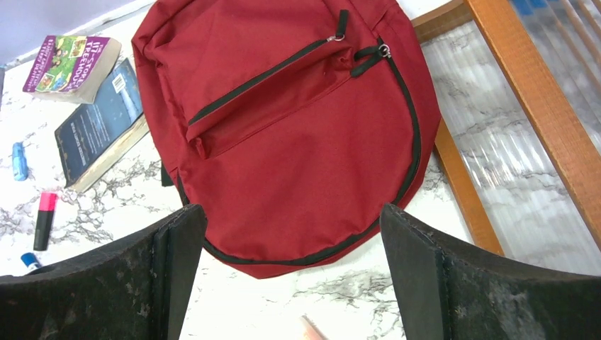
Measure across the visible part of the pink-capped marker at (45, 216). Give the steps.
Real size ≈ 10.4 cm
Edges: (39, 250), (50, 192)
Size in the image = √((50 − 39)² + (250 − 192)²) = 59 px
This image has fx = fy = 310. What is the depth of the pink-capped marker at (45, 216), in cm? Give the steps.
Depth = focal length × real size ÷ size in the image = 310 × 10.4 ÷ 59 = 54.6 cm
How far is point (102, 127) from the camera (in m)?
0.526
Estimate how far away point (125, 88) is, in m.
0.525
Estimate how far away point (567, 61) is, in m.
0.322
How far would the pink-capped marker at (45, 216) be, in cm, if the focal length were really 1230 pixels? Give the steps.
Depth = focal length × real size ÷ size in the image = 1230 × 10.4 ÷ 59 = 216.8 cm
